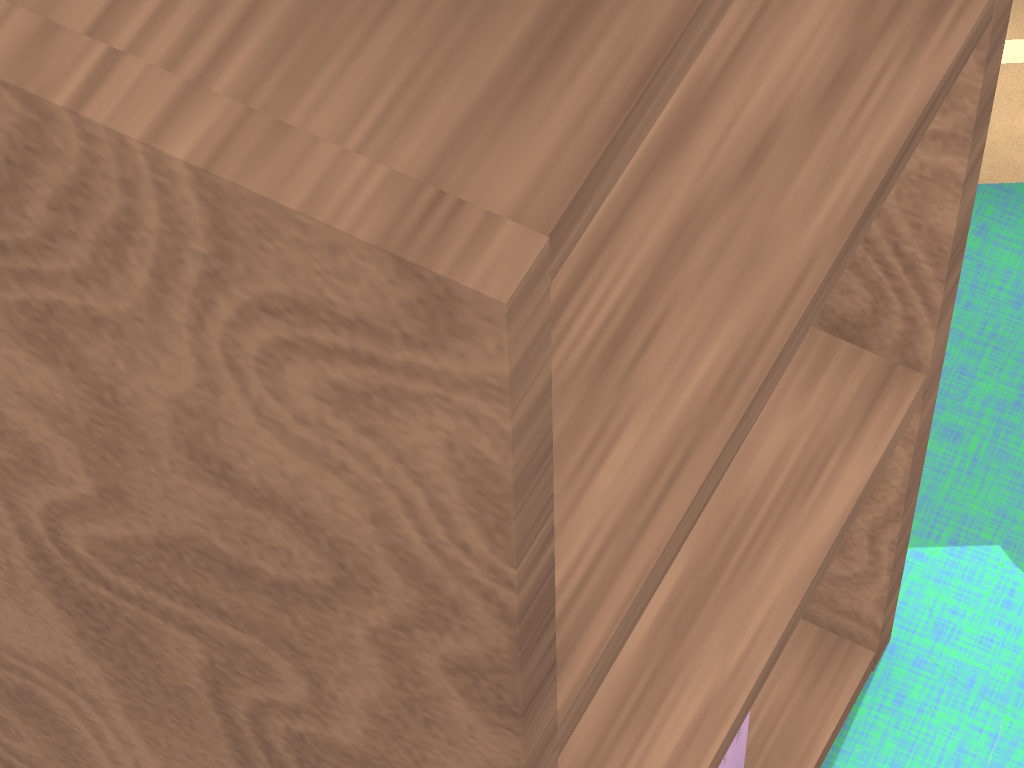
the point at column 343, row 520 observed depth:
550 mm
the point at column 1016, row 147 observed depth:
1129 mm
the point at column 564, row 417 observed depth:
657 mm
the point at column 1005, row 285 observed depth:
1123 mm
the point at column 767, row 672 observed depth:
832 mm
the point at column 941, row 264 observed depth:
825 mm
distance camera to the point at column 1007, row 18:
749 mm
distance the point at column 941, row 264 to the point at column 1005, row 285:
305 mm
